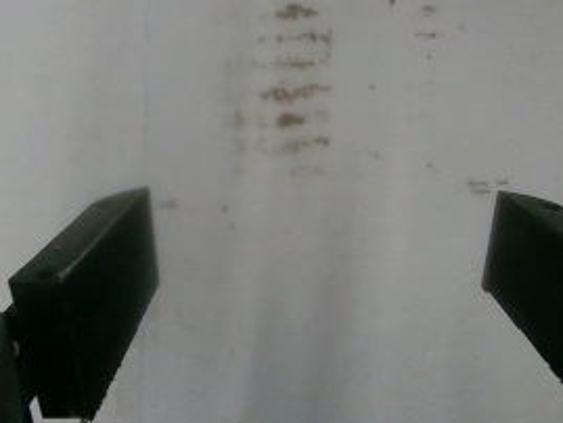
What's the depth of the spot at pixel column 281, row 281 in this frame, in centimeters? 18.6 centimeters
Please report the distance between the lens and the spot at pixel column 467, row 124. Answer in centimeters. 18.3 centimeters
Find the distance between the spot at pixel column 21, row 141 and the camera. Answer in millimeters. 192 millimeters
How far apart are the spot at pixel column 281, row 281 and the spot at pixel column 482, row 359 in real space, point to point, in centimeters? 8.5 centimeters
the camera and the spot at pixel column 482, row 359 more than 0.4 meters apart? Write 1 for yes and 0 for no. 0
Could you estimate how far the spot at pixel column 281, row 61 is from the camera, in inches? 7.3 inches
